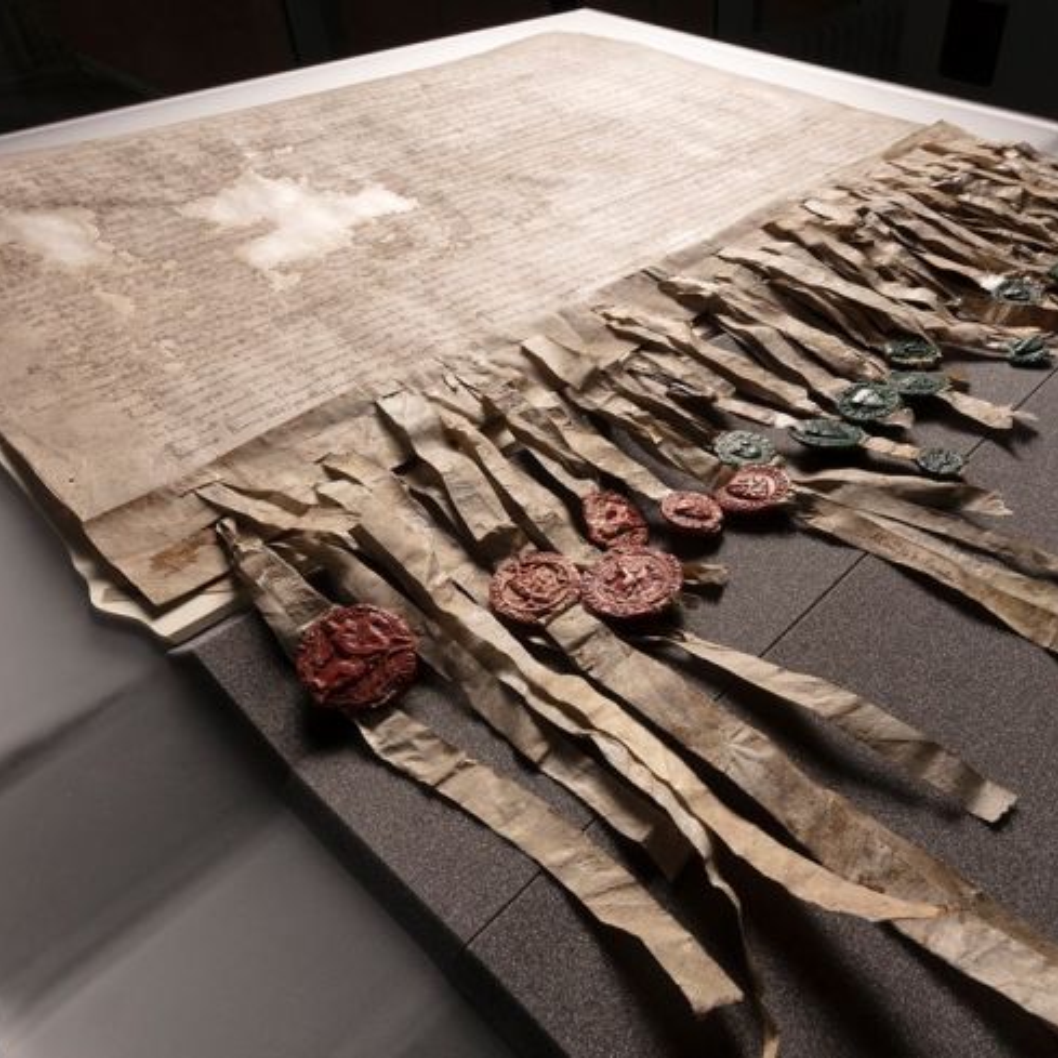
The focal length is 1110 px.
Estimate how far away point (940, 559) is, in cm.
40.7
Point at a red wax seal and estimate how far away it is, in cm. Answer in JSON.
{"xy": [358, 658], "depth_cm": 36.1}
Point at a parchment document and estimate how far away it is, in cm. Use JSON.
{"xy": [308, 260], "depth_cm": 58.1}
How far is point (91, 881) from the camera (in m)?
0.338
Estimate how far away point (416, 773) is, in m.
0.342
